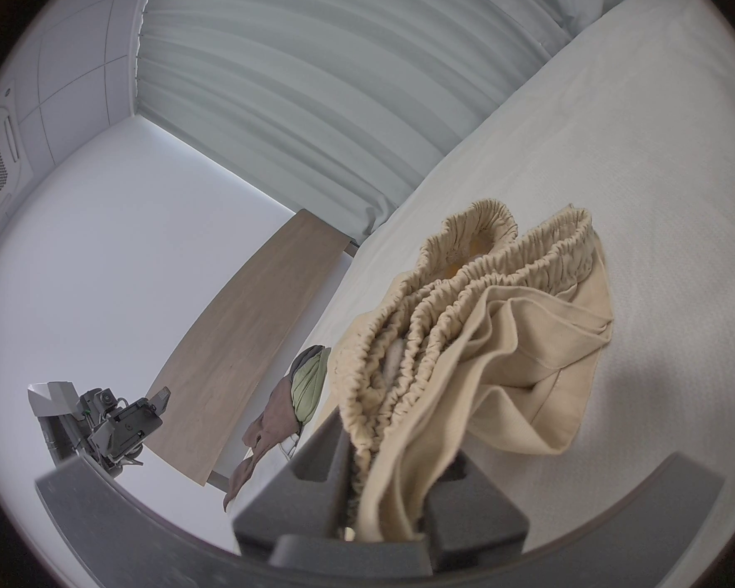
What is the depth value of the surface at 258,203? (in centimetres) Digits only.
126.9

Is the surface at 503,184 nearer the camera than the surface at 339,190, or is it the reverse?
surface at 503,184

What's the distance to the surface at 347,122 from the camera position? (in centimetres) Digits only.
82.0

